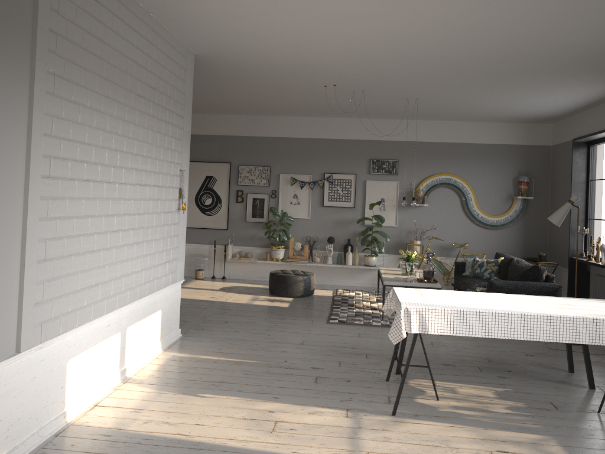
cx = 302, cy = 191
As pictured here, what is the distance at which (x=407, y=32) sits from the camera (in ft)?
15.1

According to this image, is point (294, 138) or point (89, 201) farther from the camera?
point (294, 138)

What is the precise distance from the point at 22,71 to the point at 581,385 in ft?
15.9

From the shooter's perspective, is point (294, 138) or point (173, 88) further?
point (294, 138)

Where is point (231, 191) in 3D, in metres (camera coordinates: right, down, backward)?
(-1.30, 0.01, -9.61)

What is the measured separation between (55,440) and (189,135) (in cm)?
320

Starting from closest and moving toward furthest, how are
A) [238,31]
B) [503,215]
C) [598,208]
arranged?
1. [238,31]
2. [598,208]
3. [503,215]

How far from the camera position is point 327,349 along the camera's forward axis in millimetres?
5279

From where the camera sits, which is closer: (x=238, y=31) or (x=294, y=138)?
(x=238, y=31)

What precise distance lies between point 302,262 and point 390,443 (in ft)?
19.4

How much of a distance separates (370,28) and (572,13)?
1564 millimetres

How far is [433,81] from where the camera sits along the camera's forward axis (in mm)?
6369

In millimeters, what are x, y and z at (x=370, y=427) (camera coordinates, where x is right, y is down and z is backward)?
(454, 1569, -3480)

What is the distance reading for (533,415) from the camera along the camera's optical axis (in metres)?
3.79

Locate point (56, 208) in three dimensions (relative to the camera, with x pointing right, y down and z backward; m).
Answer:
(-1.46, 0.10, -3.11)

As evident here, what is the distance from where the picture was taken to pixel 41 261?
299cm

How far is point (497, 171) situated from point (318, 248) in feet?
11.2

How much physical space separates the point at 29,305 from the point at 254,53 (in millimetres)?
3454

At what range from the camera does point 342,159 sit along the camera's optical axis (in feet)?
30.9

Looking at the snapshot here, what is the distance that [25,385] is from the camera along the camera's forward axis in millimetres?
2925

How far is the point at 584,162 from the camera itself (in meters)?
8.07

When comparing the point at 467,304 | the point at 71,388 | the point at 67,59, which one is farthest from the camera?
the point at 467,304

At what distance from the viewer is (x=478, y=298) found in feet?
13.4
